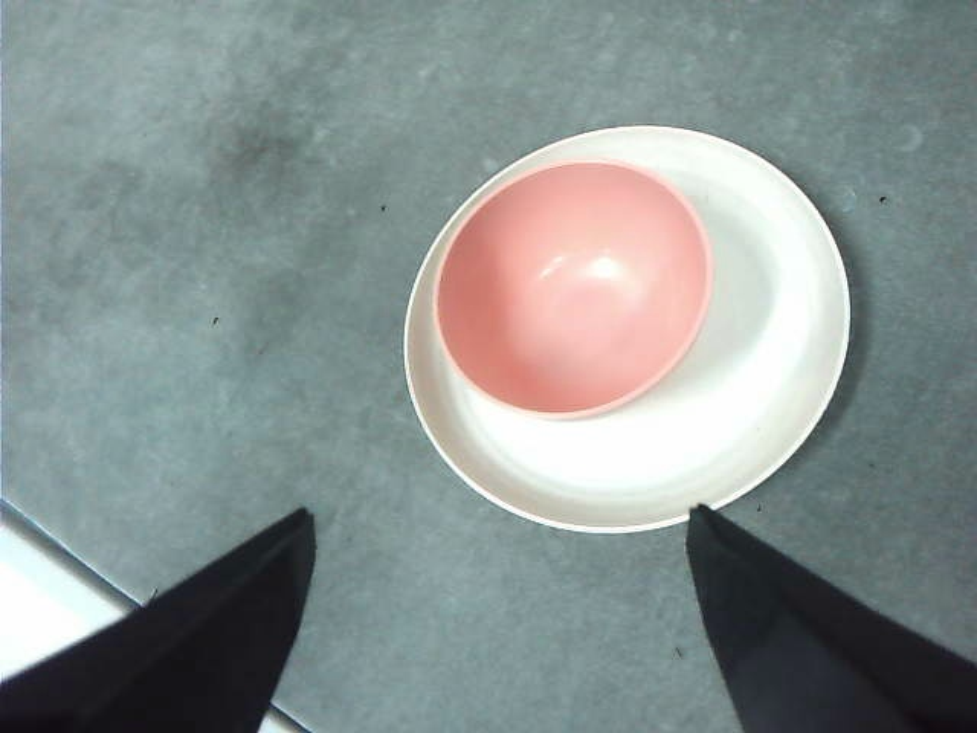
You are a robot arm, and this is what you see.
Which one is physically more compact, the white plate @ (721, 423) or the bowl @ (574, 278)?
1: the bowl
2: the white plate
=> 1
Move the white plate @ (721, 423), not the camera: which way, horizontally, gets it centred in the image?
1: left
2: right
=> 1
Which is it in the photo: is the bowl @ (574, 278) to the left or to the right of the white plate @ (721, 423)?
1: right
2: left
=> 2
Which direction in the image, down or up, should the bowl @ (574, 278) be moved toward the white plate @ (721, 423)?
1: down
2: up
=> 1
